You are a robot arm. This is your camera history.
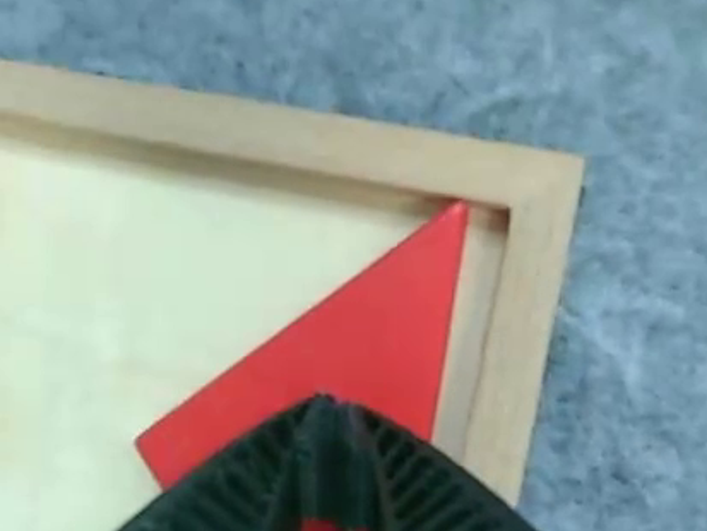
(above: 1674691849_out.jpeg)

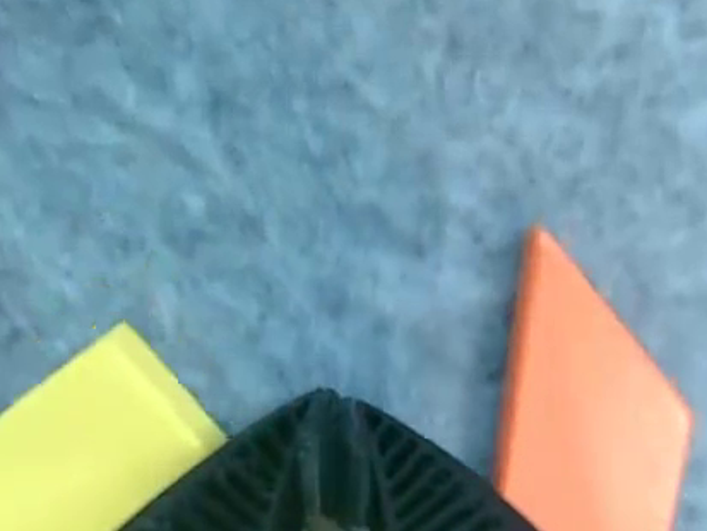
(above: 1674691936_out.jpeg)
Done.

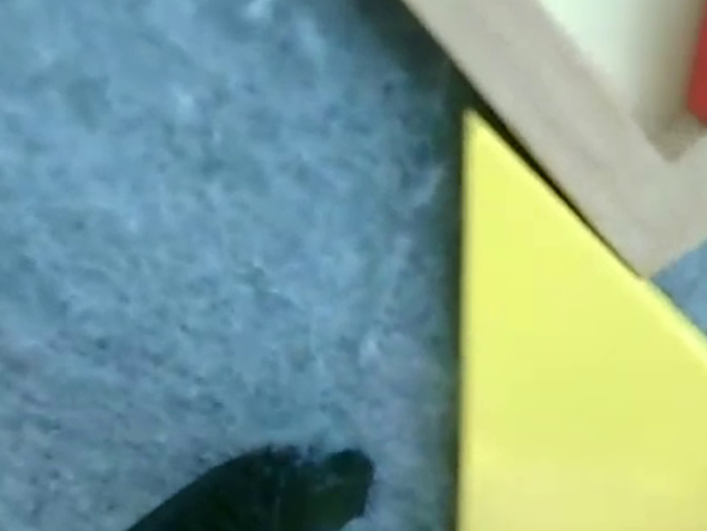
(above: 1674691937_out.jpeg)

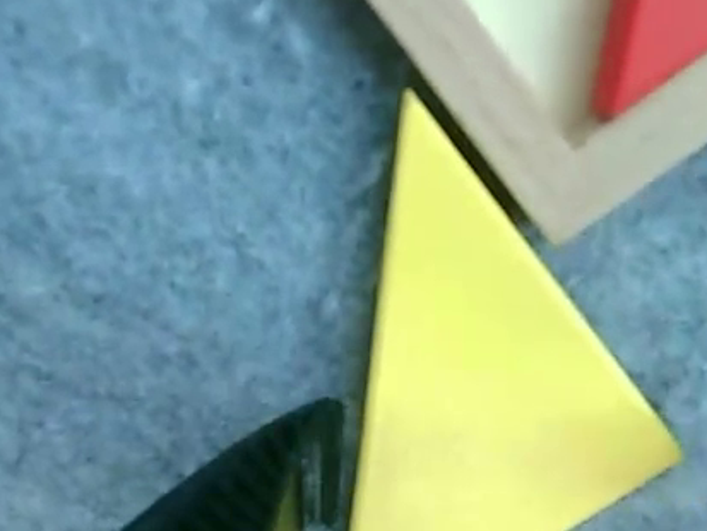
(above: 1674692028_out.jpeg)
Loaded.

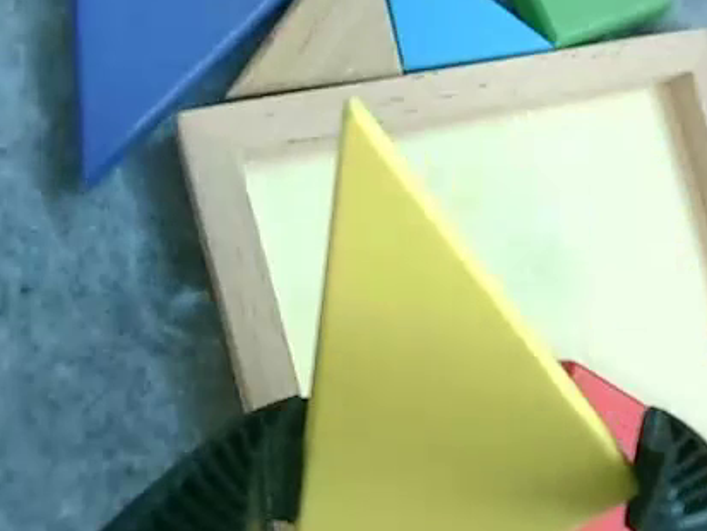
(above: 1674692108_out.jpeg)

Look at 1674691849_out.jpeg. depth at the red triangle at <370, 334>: 12 centimeters
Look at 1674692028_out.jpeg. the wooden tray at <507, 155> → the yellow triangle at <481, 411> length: 4 centimeters
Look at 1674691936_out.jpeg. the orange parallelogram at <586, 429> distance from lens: 10 centimeters
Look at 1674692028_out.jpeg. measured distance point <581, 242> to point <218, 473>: 6 centimeters
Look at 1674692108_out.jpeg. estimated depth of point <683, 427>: 10 centimeters
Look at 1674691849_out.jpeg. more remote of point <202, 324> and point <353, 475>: point <202, 324>
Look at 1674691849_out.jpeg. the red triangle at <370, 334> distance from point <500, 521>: 4 centimeters
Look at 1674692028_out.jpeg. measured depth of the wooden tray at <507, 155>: 10 centimeters
